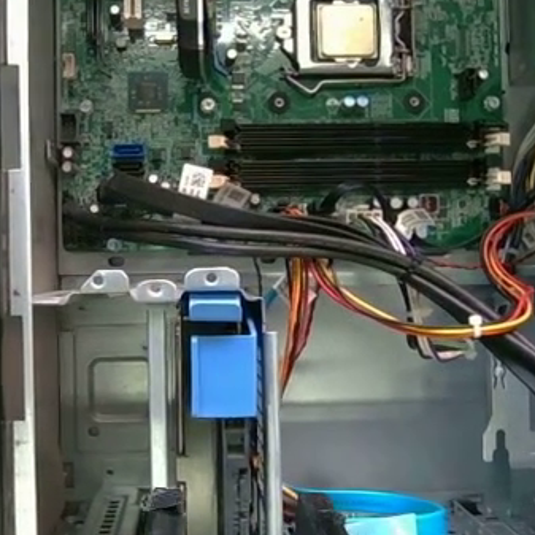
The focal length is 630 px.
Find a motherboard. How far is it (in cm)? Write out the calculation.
Position in the image: (278, 40)
Edges: (61, 61), (502, 61)
Size in pixels = 502 − 61 = 441 px
Real size ≈ 24.4 cm
Depth = focal length × real size ÷ size in pixels = 630 × 24.4 ÷ 441 = 34.9 cm
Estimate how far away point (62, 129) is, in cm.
33.9
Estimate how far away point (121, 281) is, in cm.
19.9
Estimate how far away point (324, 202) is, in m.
0.325
